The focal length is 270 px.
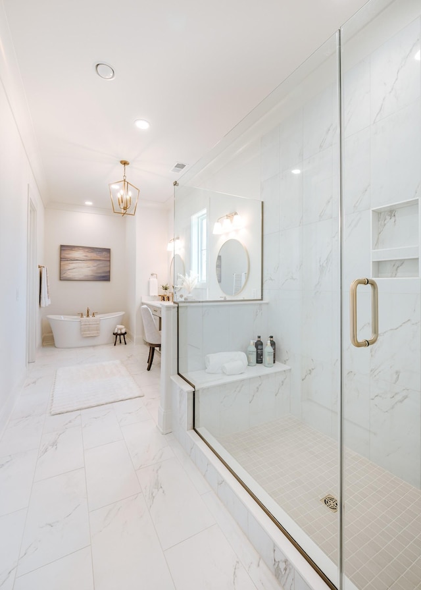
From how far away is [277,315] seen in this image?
75.4 inches

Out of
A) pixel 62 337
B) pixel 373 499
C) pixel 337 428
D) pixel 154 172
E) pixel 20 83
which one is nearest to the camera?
pixel 373 499

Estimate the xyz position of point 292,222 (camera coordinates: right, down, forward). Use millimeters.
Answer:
(552, -490, 1822)

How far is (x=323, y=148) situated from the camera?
157 cm

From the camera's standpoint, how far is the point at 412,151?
116cm

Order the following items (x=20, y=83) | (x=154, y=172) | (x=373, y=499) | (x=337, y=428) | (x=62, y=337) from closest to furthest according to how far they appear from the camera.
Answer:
1. (x=373, y=499)
2. (x=337, y=428)
3. (x=20, y=83)
4. (x=154, y=172)
5. (x=62, y=337)

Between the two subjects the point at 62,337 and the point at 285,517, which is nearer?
the point at 285,517

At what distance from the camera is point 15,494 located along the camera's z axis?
4.96 feet

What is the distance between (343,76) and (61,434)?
284 centimetres

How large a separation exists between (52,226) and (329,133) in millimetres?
5721

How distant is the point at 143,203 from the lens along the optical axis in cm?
531

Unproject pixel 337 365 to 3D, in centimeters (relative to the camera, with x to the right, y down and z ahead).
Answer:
(64, 36, 138)

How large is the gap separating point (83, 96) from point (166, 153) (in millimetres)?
1188

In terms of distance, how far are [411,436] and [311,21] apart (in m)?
2.38

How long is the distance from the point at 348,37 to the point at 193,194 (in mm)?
1407

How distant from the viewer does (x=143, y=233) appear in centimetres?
537

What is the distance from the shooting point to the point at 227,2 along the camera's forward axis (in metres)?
1.58

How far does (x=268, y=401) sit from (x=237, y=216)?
143cm

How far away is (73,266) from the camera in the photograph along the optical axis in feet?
19.1

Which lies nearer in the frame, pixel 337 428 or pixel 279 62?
pixel 337 428

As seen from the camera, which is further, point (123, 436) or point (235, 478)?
point (123, 436)

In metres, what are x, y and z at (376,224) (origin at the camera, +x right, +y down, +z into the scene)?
(0.77, -0.33, 1.25)

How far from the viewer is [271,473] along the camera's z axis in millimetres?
1435
